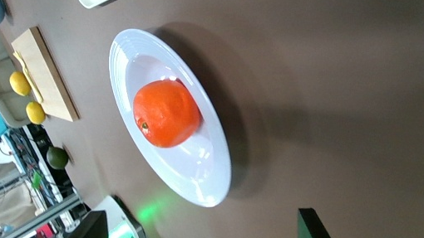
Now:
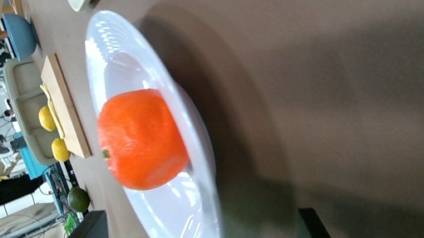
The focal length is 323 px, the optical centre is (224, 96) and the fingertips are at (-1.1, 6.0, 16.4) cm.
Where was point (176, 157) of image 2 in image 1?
[191, 126]
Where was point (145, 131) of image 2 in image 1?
[173, 110]
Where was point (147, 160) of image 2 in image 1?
[174, 129]
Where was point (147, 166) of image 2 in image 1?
[174, 133]
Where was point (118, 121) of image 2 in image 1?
[154, 104]
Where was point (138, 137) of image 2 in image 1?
[169, 115]
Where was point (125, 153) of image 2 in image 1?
[161, 126]
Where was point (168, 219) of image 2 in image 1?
[179, 166]
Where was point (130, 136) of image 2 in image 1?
[164, 114]
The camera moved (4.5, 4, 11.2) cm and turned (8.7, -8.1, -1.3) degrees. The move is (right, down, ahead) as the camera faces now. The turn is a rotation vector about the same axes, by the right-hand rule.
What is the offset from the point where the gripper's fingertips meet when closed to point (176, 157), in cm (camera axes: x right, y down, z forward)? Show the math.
Match in image 1: (191, 126)
Lens distortion: small
Corrected for the turn = (191, 126) rotated by (-8.7, 8.1, 1.3) degrees = (235, 176)
Shift in x = 235 - 176 = 59 px
Pixels from centre = 235 - 224 = 11 px
Depth = (focal length * move right - pixels from centre * move ahead) / shift = (323 * 4.5 - 11 * 11.2) / 59 = (1453.5 - 123.2) / 59 = 1330.3 / 59 = 22.5 cm
Right of the camera = (x - centre x) * depth / focal length = (176 - 224) * 22.5 / 323 = -3.3 cm
Down from the camera = (y - centre y) * depth / focal length = (157 - 96) * 22.5 / 323 = 4.2 cm
From the fingertips = (right, down, depth) - fingertips = (-3.3, 4.2, 22.5) - (-1.1, 6.0, 16.4) = (-2.2, -1.8, 6.1) cm
Between the fingers? no
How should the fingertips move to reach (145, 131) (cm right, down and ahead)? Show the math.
Match in image 1: (173, 110)
Lens distortion: small
Corrected for the turn = (173, 110) rotated by (-8.7, 8.1, 1.3) degrees = (218, 159)
Shift in x = 218 - 145 = 73 px
Pixels from centre = 218 - 224 = -6 px
Depth = (focal length * move right - pixels from centre * move ahead) / shift = (323 * 4.5 - (-6) * 11.2) / 73 = (1453.5 - (-67.2)) / 73 = 1520.7 / 73 = 20.8 cm
Right of the camera = (x - centre x) * depth / focal length = (145 - 224) * 20.8 / 323 = -5.1 cm
Down from the camera = (y - centre y) * depth / focal length = (131 - 96) * 20.8 / 323 = 2.3 cm
From the fingertips = (right, down, depth) - fingertips = (-5.1, 2.3, 20.8) - (-1.1, 6.0, 16.4) = (-4.0, -3.7, 4.4) cm
Between the fingers? no
